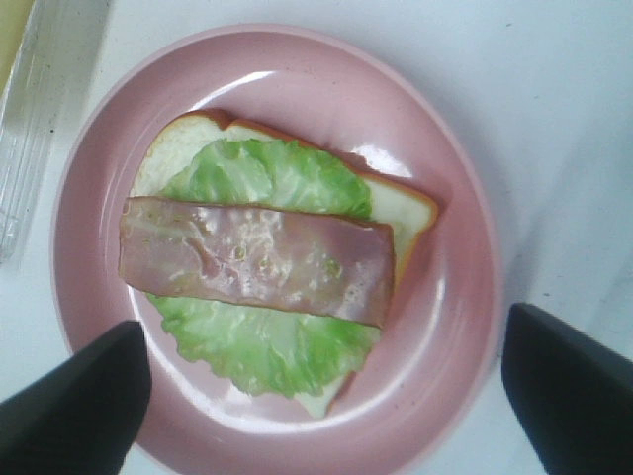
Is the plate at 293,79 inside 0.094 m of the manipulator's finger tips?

no

